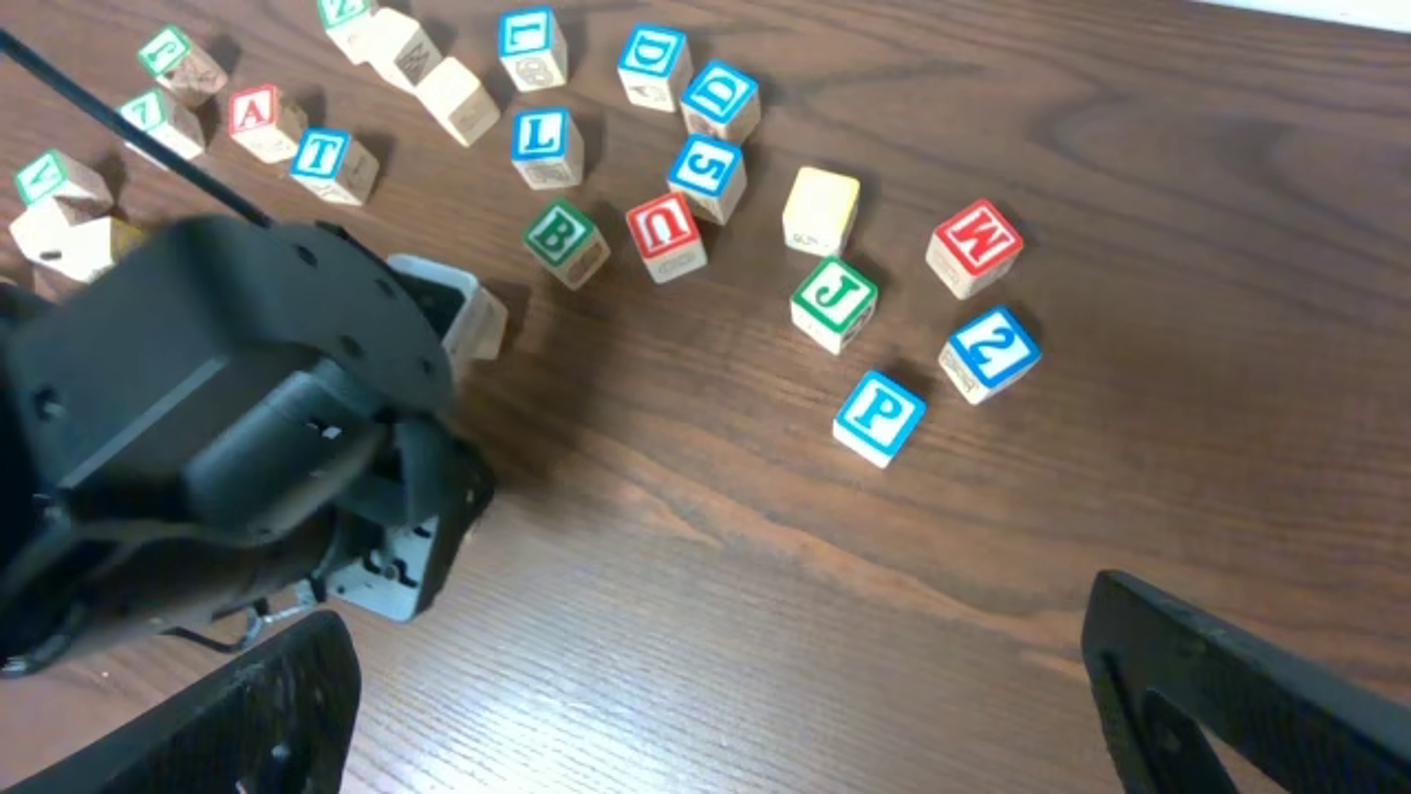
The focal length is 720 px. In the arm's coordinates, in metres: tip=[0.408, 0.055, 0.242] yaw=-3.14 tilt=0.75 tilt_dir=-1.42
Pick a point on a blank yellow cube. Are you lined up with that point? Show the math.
Blank yellow cube: pixel (821, 210)
Spot straight below the gripper: (776, 630)
Error right in the picture ≈ 0.028 m
Error up in the picture ≈ 0.193 m
Picture right, in the arm's axes = (cos(yaw), sin(yaw)) = (cos(-3.14), sin(-3.14)) = (-1.000, -0.002)
Picture up, in the arm's axes = (-sin(yaw), cos(yaw)) = (0.002, -1.000)
Move = error right * picture right + error up * picture up = 0.028 * (-1.000, -0.002) + 0.193 * (0.002, -1.000) = (-0.028, -0.193) m
Target = tip + move = (0.408, 0.055) + (-0.028, -0.193) = (0.380, -0.138) m
Length of the move = sqrt((-0.028)^2 + (-0.193)^2) = 0.195 m
Lined up (within 0.02 m)? 0.195 >= 0.02, so no
